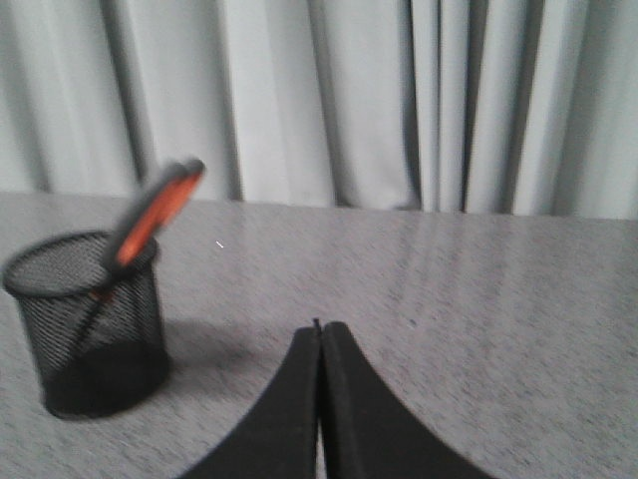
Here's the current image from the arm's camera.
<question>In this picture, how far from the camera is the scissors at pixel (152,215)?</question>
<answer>Looks like 24.3 cm.</answer>
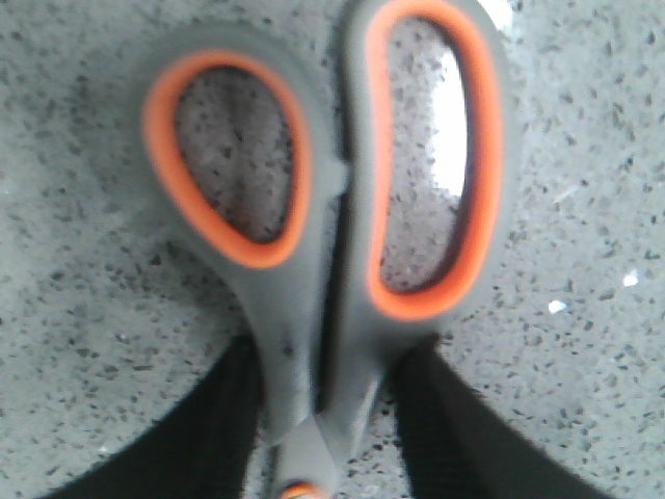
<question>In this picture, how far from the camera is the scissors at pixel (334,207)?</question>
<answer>Looks like 11.0 cm.</answer>
